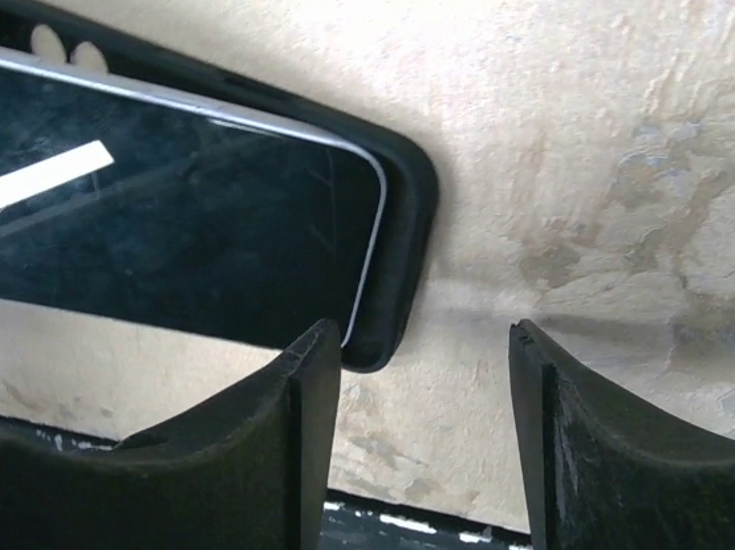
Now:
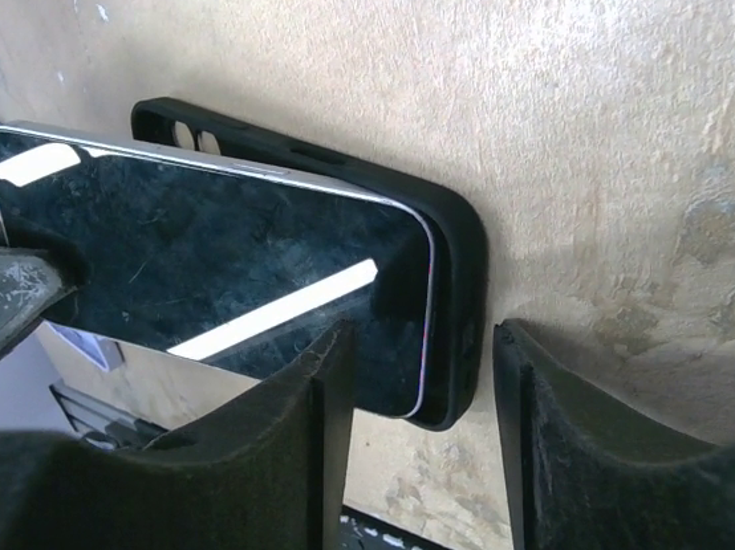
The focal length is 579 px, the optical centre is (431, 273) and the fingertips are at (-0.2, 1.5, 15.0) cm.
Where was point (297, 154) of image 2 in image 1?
[234, 85]
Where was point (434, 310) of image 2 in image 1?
[373, 254]
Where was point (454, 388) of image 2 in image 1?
[390, 336]
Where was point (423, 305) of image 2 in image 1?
[364, 250]
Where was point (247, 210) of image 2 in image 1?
[169, 145]
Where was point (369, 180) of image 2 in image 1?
[329, 122]
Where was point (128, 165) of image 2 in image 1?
out of view
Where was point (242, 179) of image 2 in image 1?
[166, 110]
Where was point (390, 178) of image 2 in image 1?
[341, 118]
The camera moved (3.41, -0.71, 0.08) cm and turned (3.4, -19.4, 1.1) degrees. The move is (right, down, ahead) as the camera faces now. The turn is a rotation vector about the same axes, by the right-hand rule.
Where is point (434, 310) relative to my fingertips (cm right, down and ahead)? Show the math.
In image 1: (373, 254)
Lens distortion: small
Without the rotation = (373, 254) rotated by (-3.4, 19.4, -1.1) degrees = (572, 288)
Parallax in x = 572 - 434 = 138 px
Pixels from centre = 572 - 431 = 141 px
Depth = (focal length × move right - pixels from centre × move ahead) / parallax = (579 × 3.41 - 141 × 0.08) / 138 = (1974.39 - 11.28) / 138 = 1963.11 / 138 = 14.2 cm
Right of the camera = (x - centre x) × depth / focal length = (434 - 431) × 14.2 / 579 = 0.1 cm
Down from the camera = (y - centre y) × depth / focal length = (310 - 273) × 14.2 / 579 = 0.9 cm
Offset = (right, down, depth) - fingertips = (0.1, 0.9, 14.2) - (-0.2, 1.5, 15.0) = (0.3, -0.6, -0.8) cm
Between the fingers? yes
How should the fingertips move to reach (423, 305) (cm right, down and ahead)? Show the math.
In image 1: (364, 250)
Lens distortion: small
Without the rotation = (364, 250) rotated by (-3.4, 19.4, -1.1) degrees = (562, 284)
Parallax in x = 562 - 423 = 139 px
Pixels from centre = 562 - 431 = 131 px
Depth = (focal length × move right - pixels from centre × move ahead) / parallax = (579 × 3.41 - 131 × 0.08) / 139 = (1974.39 - 10.48) / 139 = 1963.91 / 139 = 14.1 cm
Right of the camera = (x - centre x) × depth / focal length = (423 - 431) × 14.1 / 579 = -0.2 cm
Down from the camera = (y - centre y) × depth / focal length = (305 - 273) × 14.1 / 579 = 0.8 cm
Offset = (right, down, depth) - fingertips = (-0.2, 0.8, 14.1) - (-0.2, 1.5, 15.0) = (0.0, -0.7, -0.9) cm
Between the fingers? maybe
